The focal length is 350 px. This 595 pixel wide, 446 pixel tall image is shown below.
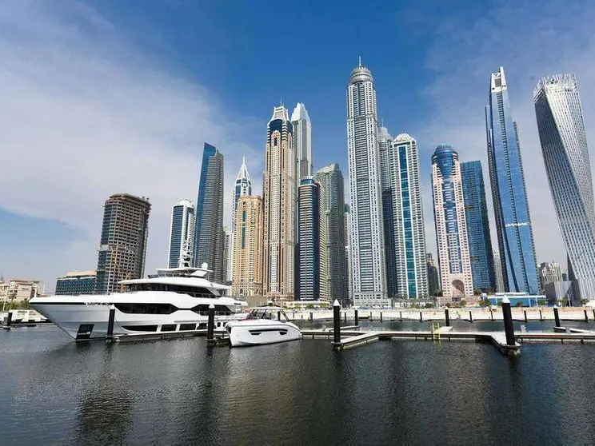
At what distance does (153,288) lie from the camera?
56.5 metres

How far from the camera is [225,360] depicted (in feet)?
118

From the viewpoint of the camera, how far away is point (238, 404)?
20.9 meters

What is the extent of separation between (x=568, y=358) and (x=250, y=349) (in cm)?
3324

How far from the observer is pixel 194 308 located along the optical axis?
199 ft

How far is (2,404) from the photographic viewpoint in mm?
21683

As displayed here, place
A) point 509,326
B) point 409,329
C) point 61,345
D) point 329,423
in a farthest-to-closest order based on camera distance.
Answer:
point 409,329 → point 61,345 → point 509,326 → point 329,423

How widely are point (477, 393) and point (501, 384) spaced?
3.33 meters

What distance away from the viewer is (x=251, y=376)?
92.5 feet

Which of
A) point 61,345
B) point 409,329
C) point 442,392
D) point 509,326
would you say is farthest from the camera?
point 409,329

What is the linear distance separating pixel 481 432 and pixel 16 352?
1923 inches

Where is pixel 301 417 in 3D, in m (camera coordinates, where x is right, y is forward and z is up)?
(0.20, 18.51, -10.22)

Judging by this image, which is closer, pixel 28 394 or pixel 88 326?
pixel 28 394

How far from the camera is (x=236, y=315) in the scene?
68015 mm

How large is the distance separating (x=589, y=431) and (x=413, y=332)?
37980mm

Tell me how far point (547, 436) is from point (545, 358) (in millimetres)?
22085

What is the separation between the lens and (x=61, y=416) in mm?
19430

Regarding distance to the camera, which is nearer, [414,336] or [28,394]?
[28,394]

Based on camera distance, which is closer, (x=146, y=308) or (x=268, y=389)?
(x=268, y=389)

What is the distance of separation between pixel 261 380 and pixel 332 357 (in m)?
12.3

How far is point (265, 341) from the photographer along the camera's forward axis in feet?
156

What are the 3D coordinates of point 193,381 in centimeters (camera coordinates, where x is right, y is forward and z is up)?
(-769, 2661, -1188)

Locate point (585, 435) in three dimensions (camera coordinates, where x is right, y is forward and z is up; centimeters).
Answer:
(1280, 1534, -945)
